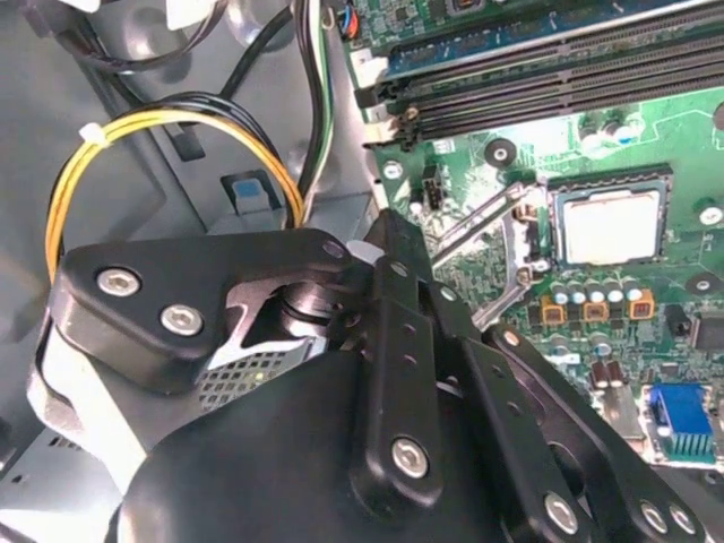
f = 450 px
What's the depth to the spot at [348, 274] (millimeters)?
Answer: approximately 118 mm
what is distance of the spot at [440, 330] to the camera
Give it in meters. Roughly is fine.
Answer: approximately 0.11 m
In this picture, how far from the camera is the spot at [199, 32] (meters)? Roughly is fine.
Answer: approximately 0.11 m
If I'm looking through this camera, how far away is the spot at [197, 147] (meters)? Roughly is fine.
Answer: approximately 0.21 m
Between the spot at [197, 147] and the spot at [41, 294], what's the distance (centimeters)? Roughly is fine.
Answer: approximately 9 cm
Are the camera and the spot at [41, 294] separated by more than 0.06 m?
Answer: yes
